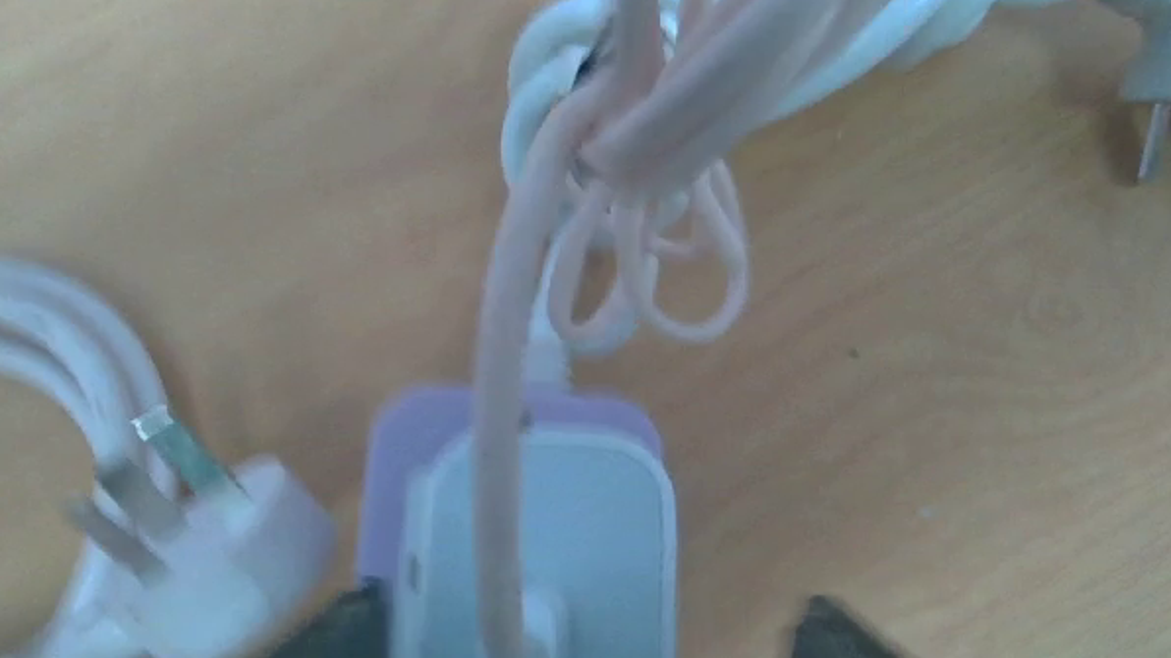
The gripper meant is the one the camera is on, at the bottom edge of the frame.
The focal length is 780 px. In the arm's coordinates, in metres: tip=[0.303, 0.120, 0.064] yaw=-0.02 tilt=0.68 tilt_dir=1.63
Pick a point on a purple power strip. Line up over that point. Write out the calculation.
Purple power strip: at (425, 419)
Spot straight below the gripper: (588, 639)
Error right in the image ~ -0.029 m
Error up in the image ~ 0.031 m
Image right, in the arm's axes = (cos(yaw), sin(yaw)) = (cos(-0.02), sin(-0.02)) = (1.000, -0.020)
Image up, in the arm's axes = (-sin(yaw), cos(yaw)) = (0.020, 1.000)
Move = error right * image right + error up * image up = -0.029 * (1.000, -0.020) + 0.031 * (0.020, 1.000) = (-0.028, 0.032) m
Target = tip + move = (0.303, 0.120) + (-0.028, 0.032) = (0.275, 0.152) m
Distance to move = sqrt((-0.028)**2 + 0.032**2) = 0.043 m
Lined up already (within 0.02 m)? 0.043 >= 0.02, so no
